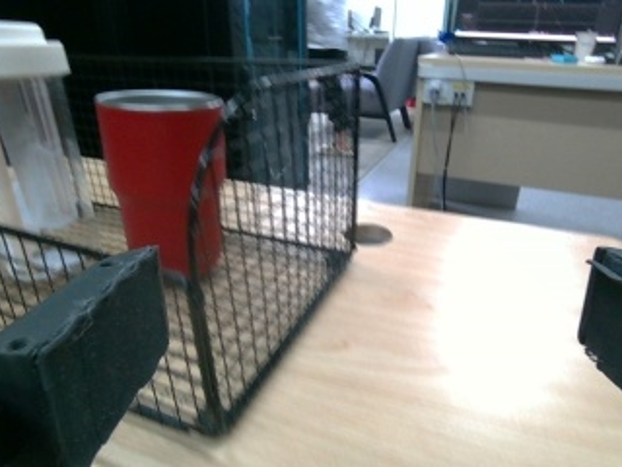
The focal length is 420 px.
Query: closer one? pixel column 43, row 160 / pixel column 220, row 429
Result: Pixel column 220, row 429.
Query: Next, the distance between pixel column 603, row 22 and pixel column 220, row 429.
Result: Approx. 6.3 feet.
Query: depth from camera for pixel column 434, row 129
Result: Approx. 4.9 feet.
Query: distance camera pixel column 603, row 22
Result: Approx. 4.9 feet.
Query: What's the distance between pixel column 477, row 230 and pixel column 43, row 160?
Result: Approx. 1.2 feet.
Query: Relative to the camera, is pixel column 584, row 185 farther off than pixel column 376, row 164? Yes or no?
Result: No.
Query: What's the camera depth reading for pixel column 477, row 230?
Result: Approx. 1.4 feet.
